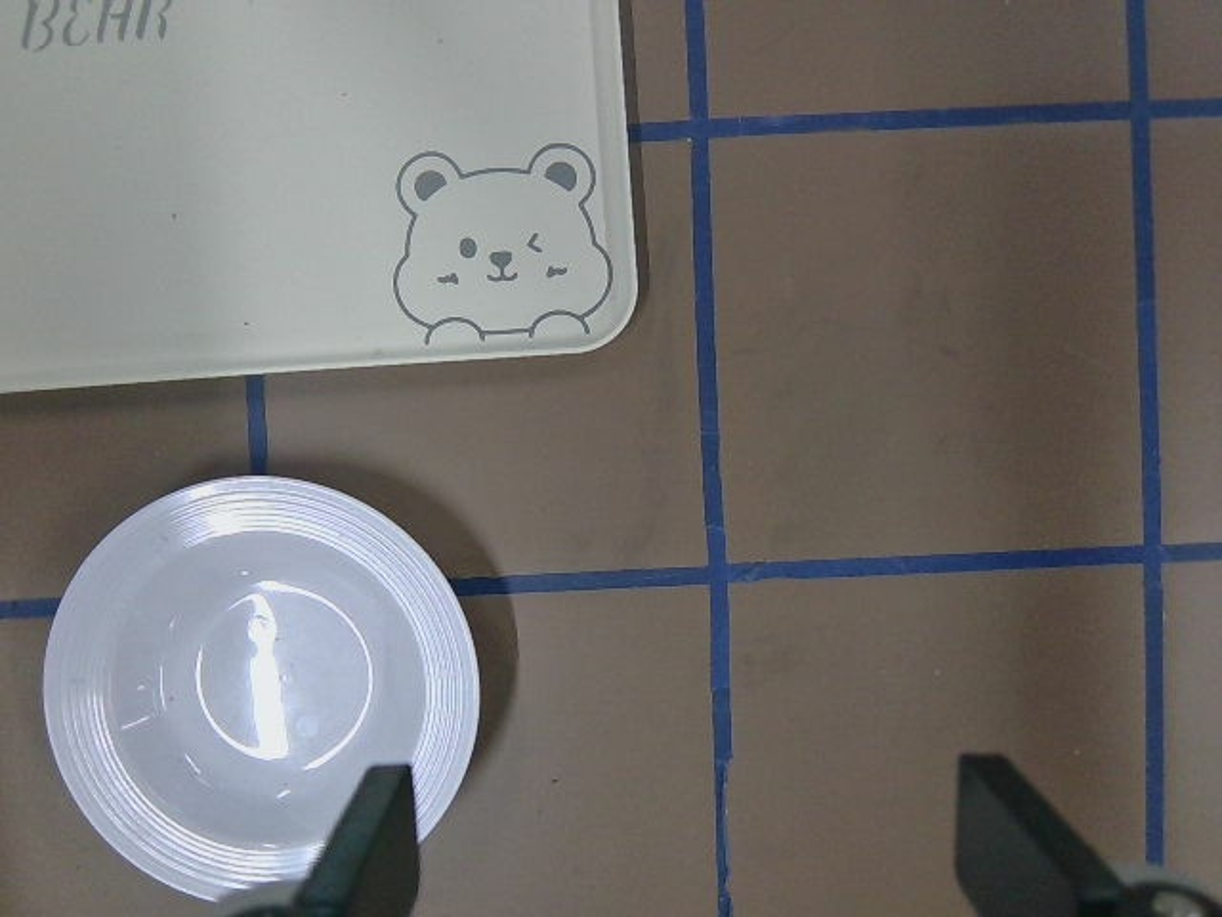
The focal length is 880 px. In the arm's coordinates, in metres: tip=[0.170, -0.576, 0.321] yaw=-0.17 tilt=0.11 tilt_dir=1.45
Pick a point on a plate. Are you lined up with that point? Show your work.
Plate: at (256, 644)
Spot straight below the gripper: (643, 578)
Error right in the picture: about -0.208 m
Error up in the picture: about -0.033 m
Picture right, in the arm's axes = (cos(yaw), sin(yaw)) = (cos(-0.17), sin(-0.17)) = (0.986, -0.169)
Picture up, in the arm's axes = (-sin(yaw), cos(yaw)) = (0.169, 0.986)
Move = error right * picture right + error up * picture up = -0.208 * (0.986, -0.169) + (-0.033) * (0.169, 0.986) = (-0.211, 0.003) m
New position = tip + move = (0.170, -0.576) + (-0.211, 0.003) = (-0.041, -0.573) m
Distance to move = sqrt((-0.211)^2 + 0.003^2) = 0.211 m
Lined up (within 0.02 m)? 0.211 >= 0.02, so no
